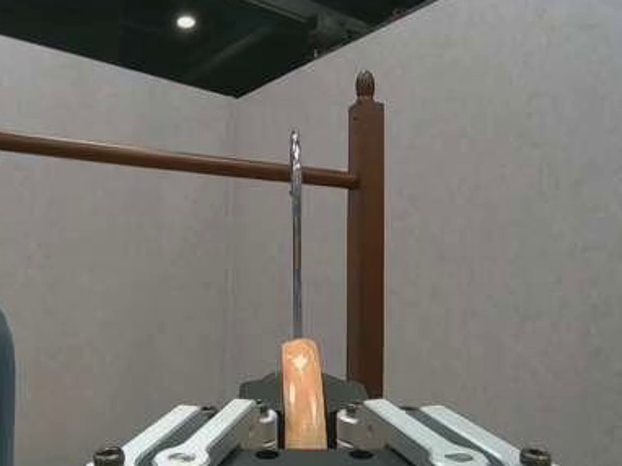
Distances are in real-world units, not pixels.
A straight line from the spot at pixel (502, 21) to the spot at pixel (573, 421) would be 1.04 m long.
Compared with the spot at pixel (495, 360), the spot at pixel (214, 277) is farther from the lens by 1.03 m.
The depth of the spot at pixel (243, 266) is 2.64 m.
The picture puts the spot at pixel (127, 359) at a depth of 2.37 m.
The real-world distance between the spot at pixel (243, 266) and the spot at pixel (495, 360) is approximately 1.26 m.
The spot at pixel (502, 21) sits 1.76 m from the camera.
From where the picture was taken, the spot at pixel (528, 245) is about 1.61 m away.
